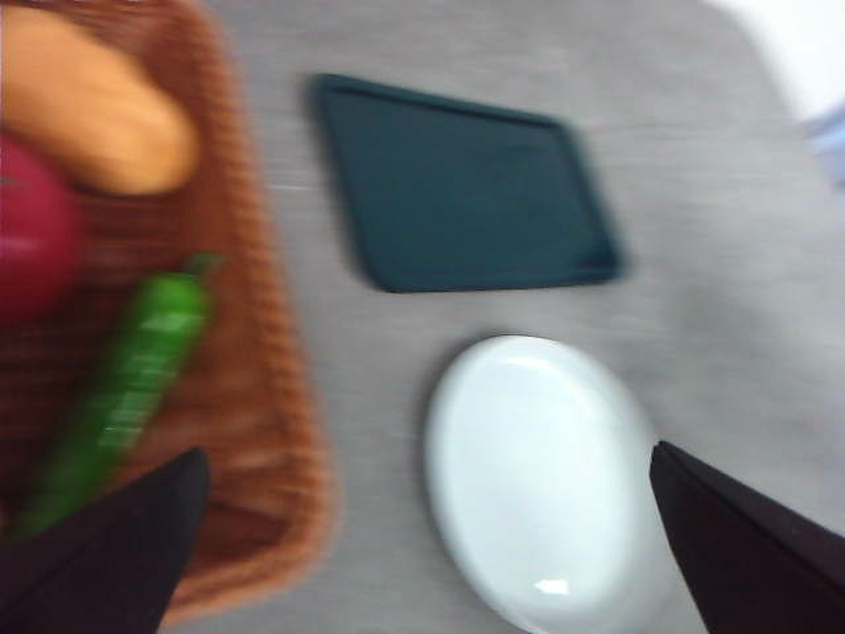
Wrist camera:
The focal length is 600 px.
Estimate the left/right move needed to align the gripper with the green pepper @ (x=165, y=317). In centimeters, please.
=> 12.1 centimeters to the left
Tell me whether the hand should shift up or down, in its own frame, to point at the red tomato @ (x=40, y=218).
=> up
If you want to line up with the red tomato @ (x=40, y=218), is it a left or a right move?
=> left
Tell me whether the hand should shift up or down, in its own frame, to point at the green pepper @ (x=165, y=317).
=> down
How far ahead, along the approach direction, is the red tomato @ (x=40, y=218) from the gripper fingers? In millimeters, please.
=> 126 millimeters
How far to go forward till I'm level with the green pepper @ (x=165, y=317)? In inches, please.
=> 5.8 inches
